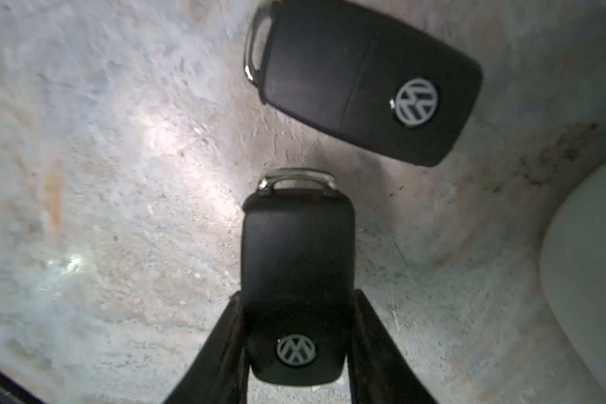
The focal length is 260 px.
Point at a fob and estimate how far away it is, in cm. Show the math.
Pixel: (352, 71)
Edges: (248, 31), (467, 118)
Size in the image = sqrt((467 - 248)^2 + (118 - 31)^2) = 236 px
Actual size: about 7.1 cm
Distance = focal length * actual size / size in the image = 260 * 7.1 / 236 = 7.8 cm
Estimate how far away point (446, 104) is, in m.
0.074
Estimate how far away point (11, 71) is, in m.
0.087
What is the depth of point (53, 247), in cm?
10.2
